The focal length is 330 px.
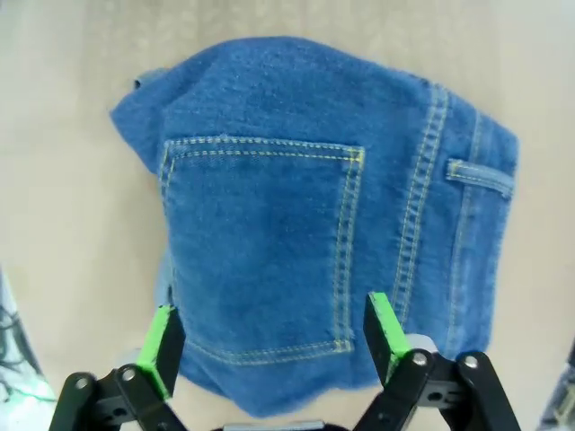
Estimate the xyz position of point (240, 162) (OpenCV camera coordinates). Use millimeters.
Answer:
(-23, -30, 157)

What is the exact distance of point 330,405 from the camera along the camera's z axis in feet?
0.836

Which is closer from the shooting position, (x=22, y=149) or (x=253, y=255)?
(x=253, y=255)

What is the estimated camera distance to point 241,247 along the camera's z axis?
0.167 meters

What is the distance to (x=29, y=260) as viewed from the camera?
23.6 centimetres

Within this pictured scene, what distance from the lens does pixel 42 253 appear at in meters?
0.234

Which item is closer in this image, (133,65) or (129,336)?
(133,65)

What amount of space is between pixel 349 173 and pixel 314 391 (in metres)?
0.146

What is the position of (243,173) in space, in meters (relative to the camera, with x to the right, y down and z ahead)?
(-0.021, -0.025, 0.158)

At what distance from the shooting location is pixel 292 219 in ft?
0.583

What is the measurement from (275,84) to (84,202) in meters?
0.174

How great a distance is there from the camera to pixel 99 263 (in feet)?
0.762

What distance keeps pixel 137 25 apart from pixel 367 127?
0.593 feet

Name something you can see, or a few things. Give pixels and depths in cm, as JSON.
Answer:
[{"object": "back pocket", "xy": [260, 246], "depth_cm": 17.1}, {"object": "shorts", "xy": [315, 215], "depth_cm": 18.4}]

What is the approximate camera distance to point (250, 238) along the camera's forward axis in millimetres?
168

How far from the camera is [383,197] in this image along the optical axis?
0.188 m

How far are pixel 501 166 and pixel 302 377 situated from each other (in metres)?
0.190
